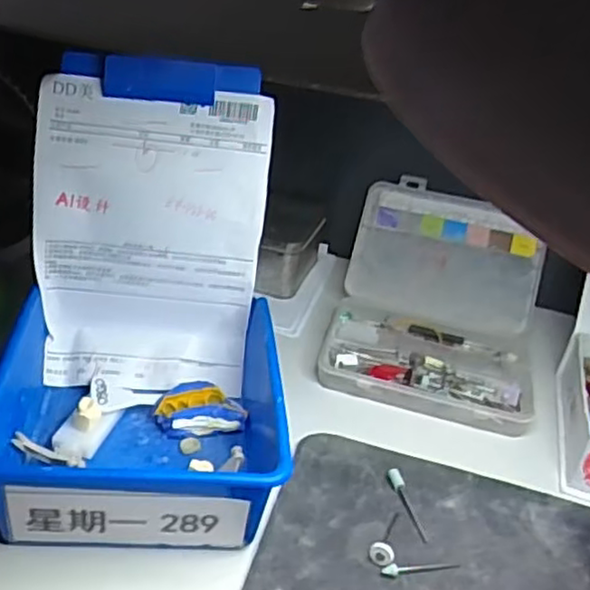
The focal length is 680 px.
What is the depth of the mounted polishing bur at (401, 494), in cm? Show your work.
Edge pixels: (389, 468), (427, 542)
True size ≈ 4.8 cm
Size in the image = √((427 - 389)² + (542 - 468)²) = 83 px
Distance from the camera = focal length · true size / size in the image = 680 · 4.8 / 83 = 39.3 cm
